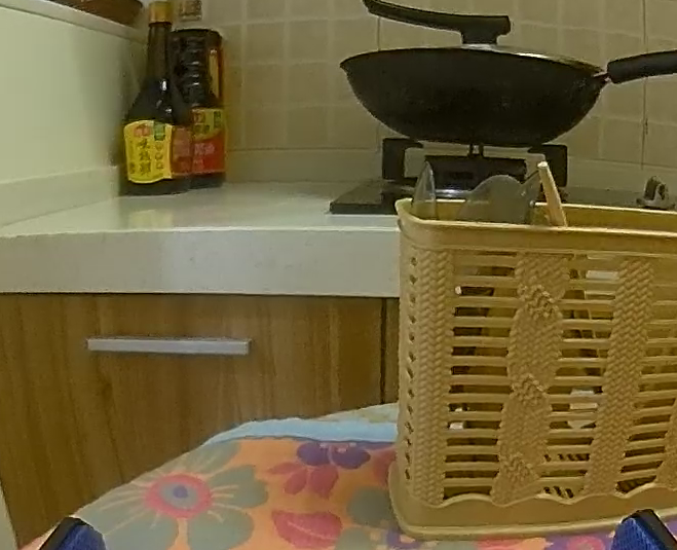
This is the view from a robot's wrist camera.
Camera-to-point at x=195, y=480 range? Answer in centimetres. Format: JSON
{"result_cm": 31.5}
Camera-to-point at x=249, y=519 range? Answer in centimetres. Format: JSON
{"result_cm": 28.3}
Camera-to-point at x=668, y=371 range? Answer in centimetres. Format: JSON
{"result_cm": 25.5}
